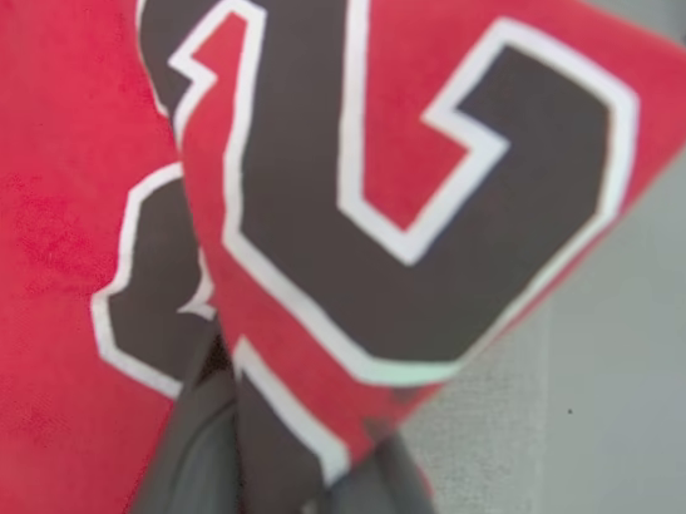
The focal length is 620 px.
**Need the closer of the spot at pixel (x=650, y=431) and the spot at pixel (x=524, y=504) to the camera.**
The spot at pixel (x=524, y=504)

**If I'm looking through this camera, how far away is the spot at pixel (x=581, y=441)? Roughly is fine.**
~74 centimetres

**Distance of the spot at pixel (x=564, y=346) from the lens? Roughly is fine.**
~73 centimetres

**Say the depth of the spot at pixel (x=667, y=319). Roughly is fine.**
~80 centimetres

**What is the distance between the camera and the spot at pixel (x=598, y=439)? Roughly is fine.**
~75 centimetres

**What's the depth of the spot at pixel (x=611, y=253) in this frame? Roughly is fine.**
~78 centimetres

